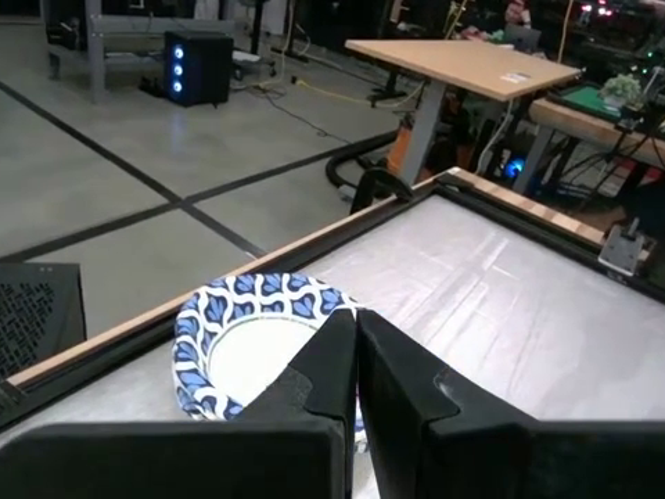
Looking at this photo, would you say point <28, 36> is nearer to the camera than point <546, 137>? Reply YES or NO. NO
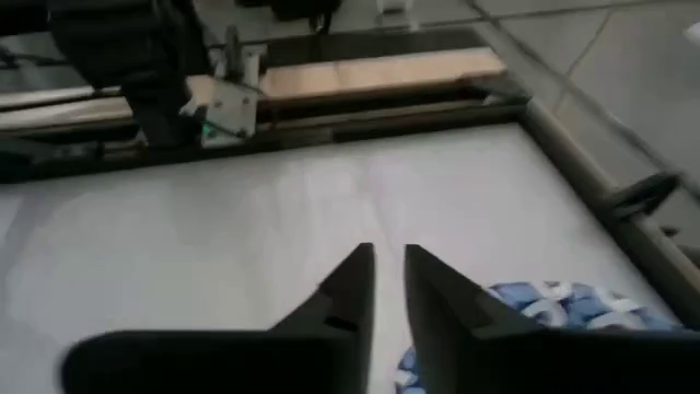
Looking at this photo, would you say point <517, 243> is nearer to the camera than point <20, 176>? Reply YES or NO. YES
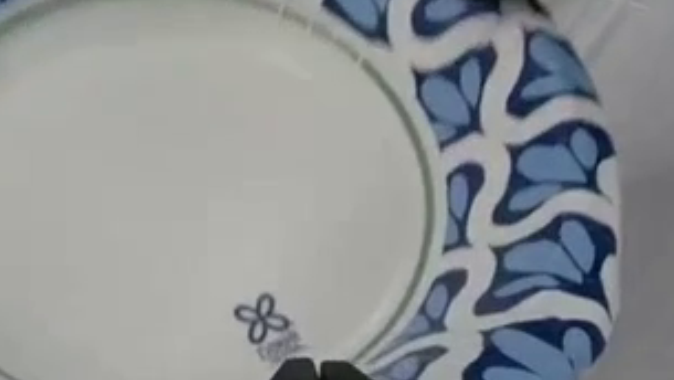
Looking at this photo, would you say point <624, 80> is nearer to the camera than point <98, 197>? Reply YES or NO. NO
